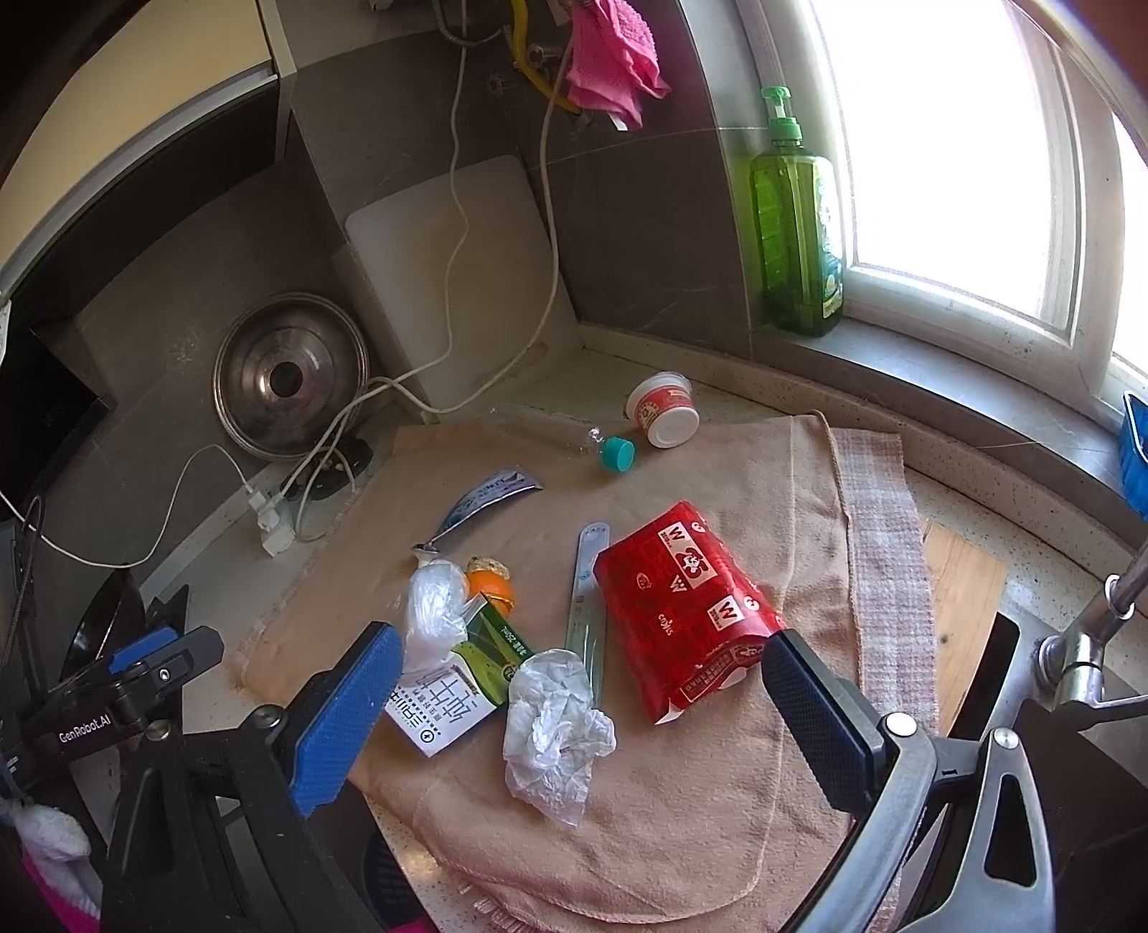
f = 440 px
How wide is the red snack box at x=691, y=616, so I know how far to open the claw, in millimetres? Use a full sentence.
The physical width of the red snack box at x=691, y=616 comes out to 89 mm.
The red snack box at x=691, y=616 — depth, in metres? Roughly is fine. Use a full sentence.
The red snack box at x=691, y=616 appears at a camera distance of 0.25 m.
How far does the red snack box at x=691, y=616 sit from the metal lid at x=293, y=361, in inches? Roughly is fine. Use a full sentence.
As the crow flies, the metal lid at x=293, y=361 to the red snack box at x=691, y=616 is 29 in.
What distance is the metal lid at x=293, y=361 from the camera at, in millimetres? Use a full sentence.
In this image, the depth of the metal lid at x=293, y=361 is roughly 613 mm.
